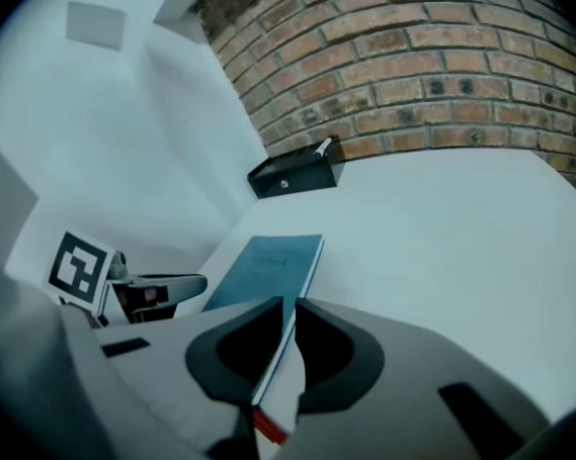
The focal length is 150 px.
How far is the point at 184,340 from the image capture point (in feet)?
0.143

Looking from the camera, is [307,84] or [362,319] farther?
[307,84]

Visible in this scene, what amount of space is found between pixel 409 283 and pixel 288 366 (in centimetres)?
14.2

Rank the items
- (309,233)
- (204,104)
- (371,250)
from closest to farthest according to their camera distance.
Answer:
(371,250), (309,233), (204,104)

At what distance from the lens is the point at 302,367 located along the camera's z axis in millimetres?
113

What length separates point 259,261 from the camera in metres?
0.234

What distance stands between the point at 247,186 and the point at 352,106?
1.188 feet

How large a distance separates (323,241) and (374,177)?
0.621ft

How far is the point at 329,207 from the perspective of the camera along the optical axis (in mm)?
272

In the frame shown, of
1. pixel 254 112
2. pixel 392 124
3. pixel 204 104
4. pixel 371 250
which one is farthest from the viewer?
pixel 254 112

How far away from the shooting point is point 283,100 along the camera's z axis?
0.341 m

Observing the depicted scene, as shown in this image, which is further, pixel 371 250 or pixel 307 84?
pixel 307 84

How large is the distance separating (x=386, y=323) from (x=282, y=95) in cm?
49.5

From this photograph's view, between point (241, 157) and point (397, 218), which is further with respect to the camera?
point (241, 157)

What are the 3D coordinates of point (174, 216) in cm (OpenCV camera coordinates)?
(-28.0, -3.1, 32.9)

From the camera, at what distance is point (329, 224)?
238 mm

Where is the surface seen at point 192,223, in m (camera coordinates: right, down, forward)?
(-0.247, -0.015, 0.363)

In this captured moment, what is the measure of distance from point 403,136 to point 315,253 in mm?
363

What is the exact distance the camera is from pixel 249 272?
0.738 feet

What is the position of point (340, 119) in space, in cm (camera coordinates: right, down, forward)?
(13.2, -27.8, 32.3)

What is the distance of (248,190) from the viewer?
17.98 inches

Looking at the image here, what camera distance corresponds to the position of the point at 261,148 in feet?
1.547

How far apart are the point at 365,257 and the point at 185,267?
423mm
